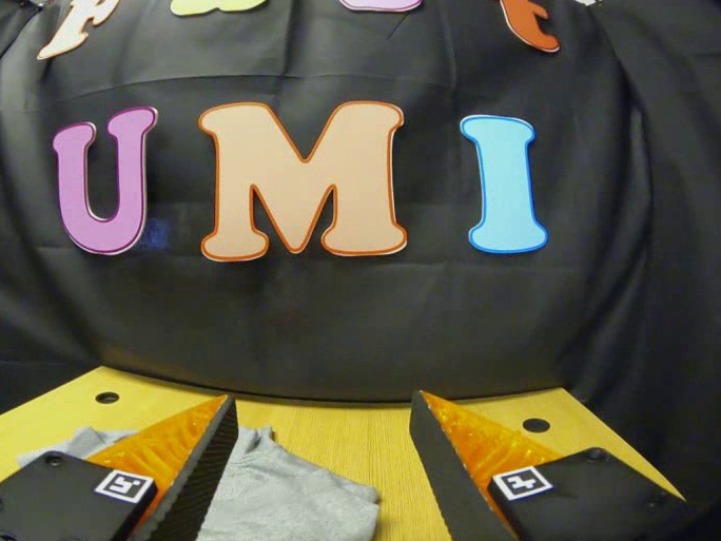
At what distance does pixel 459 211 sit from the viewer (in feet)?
1.95

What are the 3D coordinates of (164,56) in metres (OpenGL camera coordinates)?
(-0.366, 0.472, -0.447)

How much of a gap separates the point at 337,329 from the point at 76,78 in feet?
2.59

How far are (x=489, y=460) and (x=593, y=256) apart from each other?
713mm

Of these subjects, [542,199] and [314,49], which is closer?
[314,49]

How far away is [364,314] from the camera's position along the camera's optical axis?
1.963ft

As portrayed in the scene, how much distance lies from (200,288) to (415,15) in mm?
799

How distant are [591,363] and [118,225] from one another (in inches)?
41.56

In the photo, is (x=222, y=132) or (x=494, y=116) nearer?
(x=222, y=132)

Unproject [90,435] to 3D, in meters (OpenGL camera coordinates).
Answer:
(-0.444, -0.327, -0.368)

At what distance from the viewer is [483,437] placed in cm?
9.5

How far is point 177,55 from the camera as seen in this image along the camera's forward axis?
0.46m

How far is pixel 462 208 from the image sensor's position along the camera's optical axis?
1.954 feet

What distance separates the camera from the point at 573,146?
608 millimetres

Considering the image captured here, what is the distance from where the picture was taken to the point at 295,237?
57.7 centimetres

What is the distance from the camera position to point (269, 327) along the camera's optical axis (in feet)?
1.96

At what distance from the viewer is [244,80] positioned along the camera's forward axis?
510 millimetres

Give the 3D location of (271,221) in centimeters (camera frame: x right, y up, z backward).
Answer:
(-15.4, 9.6, -56.9)

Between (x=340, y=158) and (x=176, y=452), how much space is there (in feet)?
1.86

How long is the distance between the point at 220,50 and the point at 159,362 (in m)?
0.73
